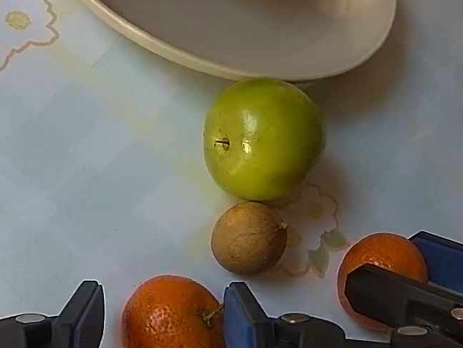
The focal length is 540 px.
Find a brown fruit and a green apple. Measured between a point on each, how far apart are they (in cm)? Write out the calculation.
Brown fruit: pixel (249, 237), depth ≈ 18.2 cm
Green apple: pixel (261, 140), depth ≈ 18.2 cm
Offset in the image plane ≈ 3.3 cm
Depth offset = 18.2 - 18.2 = 0.0 cm
Distance = sqrt(offset in the image plane^2 + depth offset^2) = sqrt(3.3^2 + 0.0^2) = 3.3 cm
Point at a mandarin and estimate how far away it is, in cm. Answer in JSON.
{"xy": [172, 328], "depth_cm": 15.4}
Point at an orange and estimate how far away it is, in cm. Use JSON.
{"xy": [383, 260], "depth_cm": 19.1}
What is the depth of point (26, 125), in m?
0.20
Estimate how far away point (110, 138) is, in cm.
20.8
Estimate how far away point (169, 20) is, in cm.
23.0
